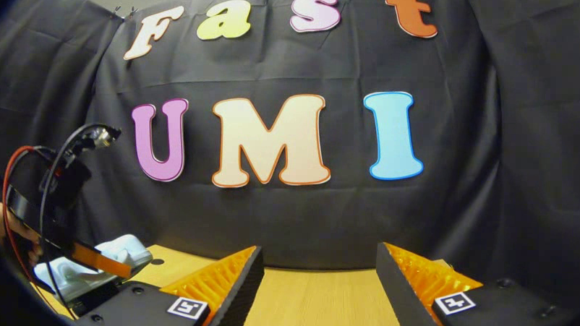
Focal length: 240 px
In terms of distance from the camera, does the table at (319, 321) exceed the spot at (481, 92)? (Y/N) N
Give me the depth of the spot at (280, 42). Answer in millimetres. Roughly 743 millimetres
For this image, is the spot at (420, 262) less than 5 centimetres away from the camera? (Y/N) N
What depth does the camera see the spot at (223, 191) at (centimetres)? Roughly 73.5 centimetres
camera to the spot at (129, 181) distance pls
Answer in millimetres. Roughly 773 millimetres
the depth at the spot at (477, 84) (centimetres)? Roughly 64.1 centimetres
